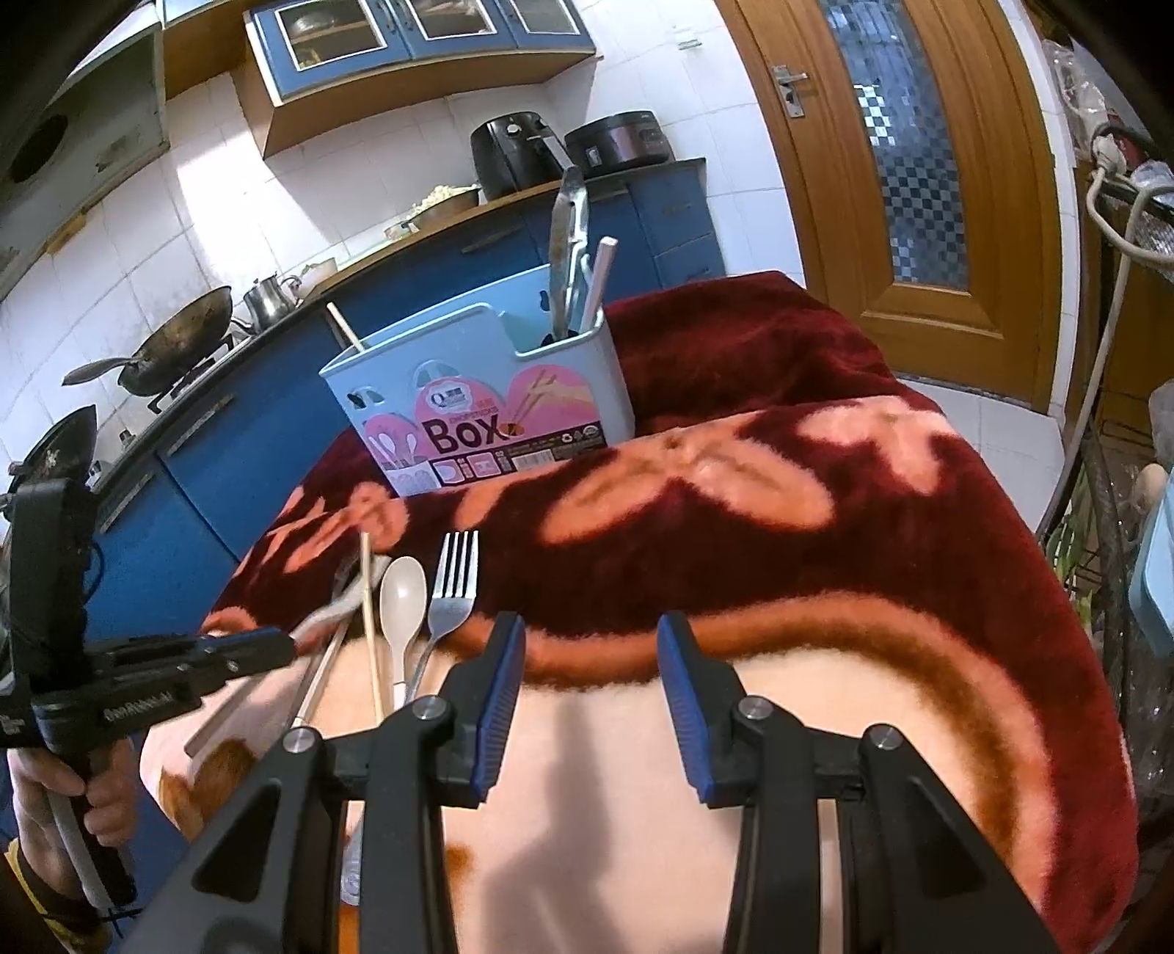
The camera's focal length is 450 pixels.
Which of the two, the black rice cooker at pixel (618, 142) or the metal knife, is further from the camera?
the black rice cooker
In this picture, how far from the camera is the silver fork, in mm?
about 209 millimetres
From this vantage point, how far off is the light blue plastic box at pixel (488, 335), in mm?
about 227 millimetres
